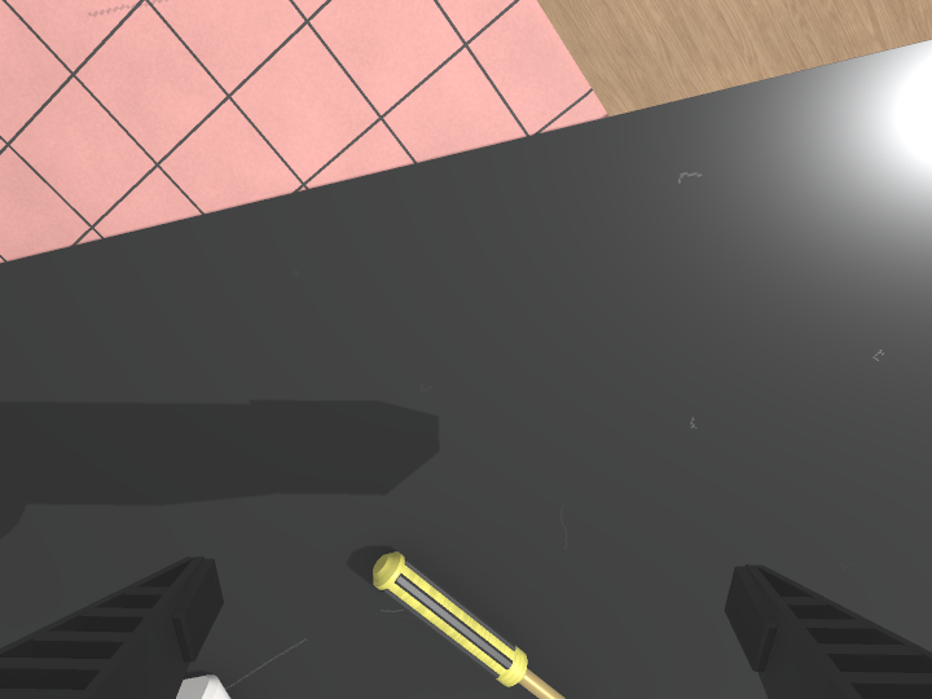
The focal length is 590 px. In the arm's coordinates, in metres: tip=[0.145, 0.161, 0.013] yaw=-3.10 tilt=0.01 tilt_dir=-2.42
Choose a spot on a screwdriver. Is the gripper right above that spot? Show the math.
Screwdriver: at (456, 623)
Where the gripper would land: (472, 414)
Gap right in the image ≈ -0.004 m
Gap up in the image ≈ -0.073 m
Image right, in the arm's axes = (cos(yaw), sin(yaw)) = (cos(-3.10), sin(-3.10)) = (-0.999, -0.042)
Image up, in the arm's axes = (-sin(yaw), cos(yaw)) = (0.042, -0.999)
Move = gap right · image right + gap up · image up = -0.004 · (-0.999, -0.042) + (-0.073) · (0.042, -0.999) = (0.001, 0.073) m
New position = tip + move = (0.145, 0.161) + (0.001, 0.073) = (0.146, 0.234) m
Length of the move = √(0.001² + 0.073²) = 0.073 m
Lined up (within 0.02 m)? 0.073 ≥ 0.02, so no
